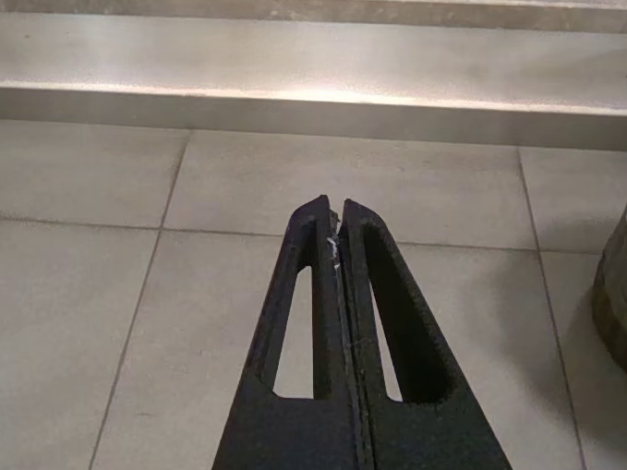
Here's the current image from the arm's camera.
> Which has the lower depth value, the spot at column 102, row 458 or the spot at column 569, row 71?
In this photo, of the spot at column 102, row 458 and the spot at column 569, row 71, the one closer to the camera is the spot at column 102, row 458.
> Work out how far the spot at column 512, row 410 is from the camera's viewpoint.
Relative to the camera, the spot at column 512, row 410 sits at a depth of 79.0 cm.
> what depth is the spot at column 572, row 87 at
Along the camera's viewing axis, the spot at column 572, row 87 is 101.5 cm out.
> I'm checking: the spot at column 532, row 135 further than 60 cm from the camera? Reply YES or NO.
YES.
